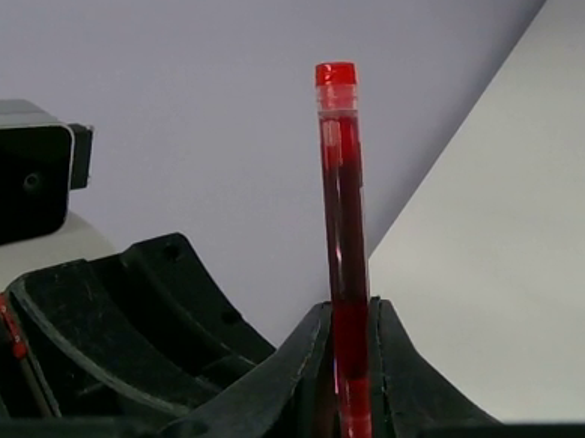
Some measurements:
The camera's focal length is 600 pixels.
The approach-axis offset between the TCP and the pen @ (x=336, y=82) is 4.0 centimeters.
